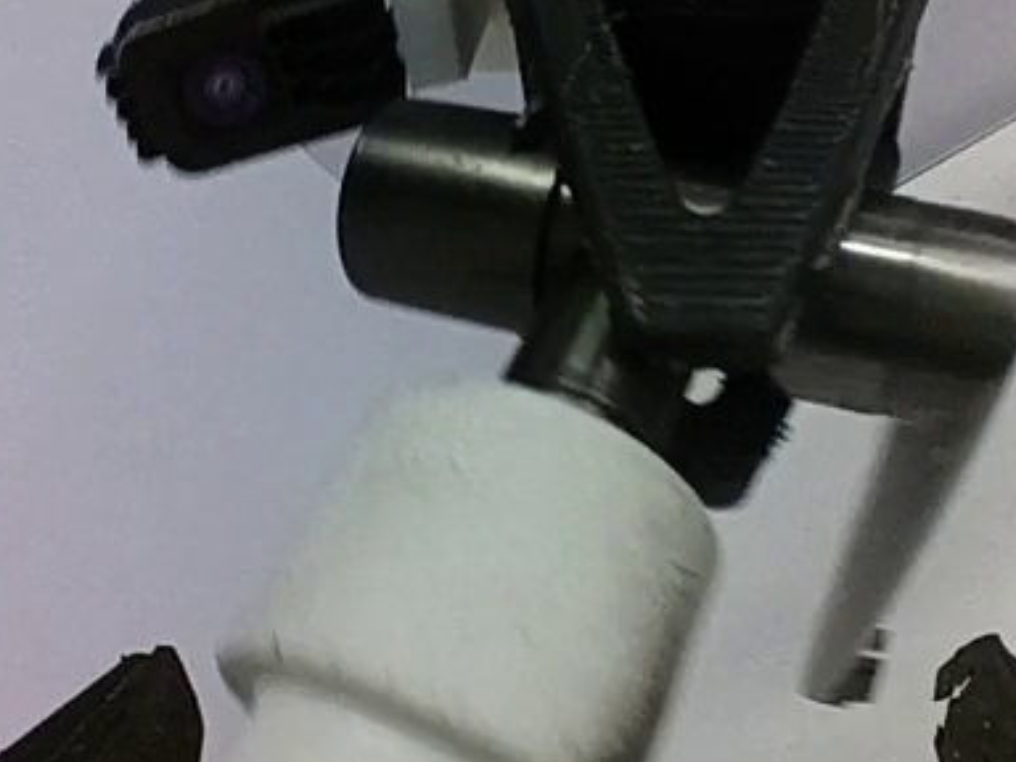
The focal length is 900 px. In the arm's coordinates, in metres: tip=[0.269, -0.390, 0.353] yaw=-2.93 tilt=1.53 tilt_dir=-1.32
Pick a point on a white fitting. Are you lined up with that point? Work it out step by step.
White fitting: pixel (456, 665)
Where the gripper would land if lowered vertically: below the picture
Offset right in the picture ~ 0.021 m
Offset up in the picture ~ -0.021 m (as if seen from straight overhead; perspective puts the point's pixel above the landing spot)
Picture right, in the arm's axes = (cos(yaw), sin(yaw)) = (cos(-2.93), sin(-2.93)) = (-0.978, -0.210)
Picture up, in the arm's axes = (-sin(yaw), cos(yaw)) = (0.210, -0.978)
Move = offset right * picture right + offset up * picture up = 0.021 * (-0.978, -0.210) + (-0.021) * (0.210, -0.978) = (-0.025, 0.016) m
Target = tip + move = (0.269, -0.390) + (-0.025, 0.016) = (0.244, -0.374) m
Length of the move = sqrt((-0.025)**2 + 0.016**2) = 0.030 m
Lined up (within 0.02 m)? 0.030 >= 0.02, so no
